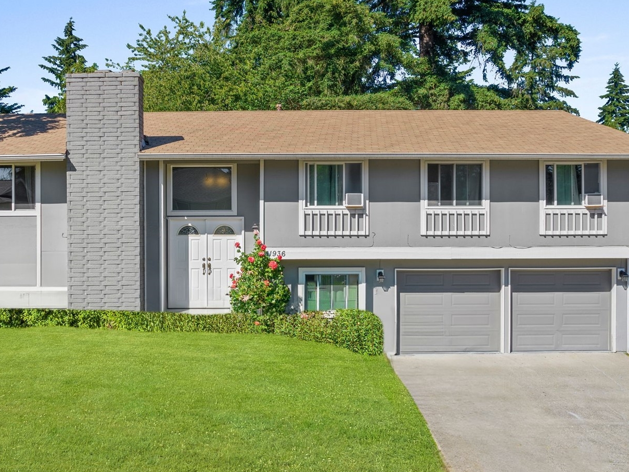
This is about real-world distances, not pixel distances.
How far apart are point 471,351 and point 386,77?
18347 mm

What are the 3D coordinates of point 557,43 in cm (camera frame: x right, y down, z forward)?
(1217, -966, 2659)

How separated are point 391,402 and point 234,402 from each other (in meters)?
2.67

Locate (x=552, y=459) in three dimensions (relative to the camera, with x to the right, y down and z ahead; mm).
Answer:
(3281, 3095, 7484)

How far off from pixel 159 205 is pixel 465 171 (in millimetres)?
7647

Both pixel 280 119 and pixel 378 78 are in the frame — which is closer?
pixel 280 119

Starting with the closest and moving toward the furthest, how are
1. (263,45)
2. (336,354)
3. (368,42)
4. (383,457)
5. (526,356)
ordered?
(383,457)
(336,354)
(526,356)
(368,42)
(263,45)

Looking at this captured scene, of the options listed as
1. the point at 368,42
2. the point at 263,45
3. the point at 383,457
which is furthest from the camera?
the point at 263,45

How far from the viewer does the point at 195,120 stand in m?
15.5

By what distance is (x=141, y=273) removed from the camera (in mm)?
12454

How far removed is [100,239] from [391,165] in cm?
732

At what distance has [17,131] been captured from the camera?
13796 mm

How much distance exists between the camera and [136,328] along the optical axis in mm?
11943

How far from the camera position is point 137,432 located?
6742mm

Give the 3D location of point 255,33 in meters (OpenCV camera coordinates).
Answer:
(-3.71, -12.68, 31.77)

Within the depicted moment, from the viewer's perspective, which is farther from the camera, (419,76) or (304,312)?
(419,76)

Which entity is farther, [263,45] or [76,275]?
[263,45]

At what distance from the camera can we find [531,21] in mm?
26172

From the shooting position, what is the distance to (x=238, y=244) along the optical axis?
12.5 metres

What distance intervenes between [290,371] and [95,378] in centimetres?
340

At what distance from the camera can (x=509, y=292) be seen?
1330cm

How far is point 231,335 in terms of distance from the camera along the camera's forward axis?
11737 mm

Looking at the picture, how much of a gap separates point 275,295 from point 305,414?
4.64 m
